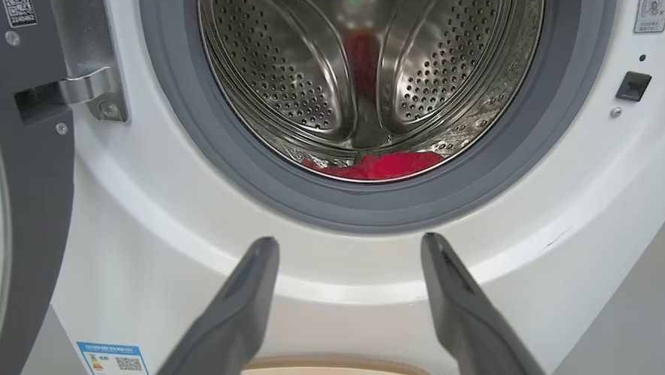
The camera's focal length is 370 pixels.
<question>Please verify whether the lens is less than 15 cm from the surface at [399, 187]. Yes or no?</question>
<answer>no</answer>
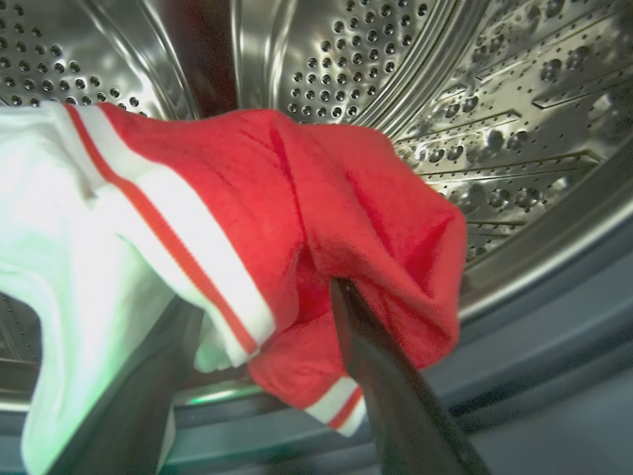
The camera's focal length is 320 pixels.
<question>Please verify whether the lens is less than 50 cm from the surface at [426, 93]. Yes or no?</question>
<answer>yes</answer>
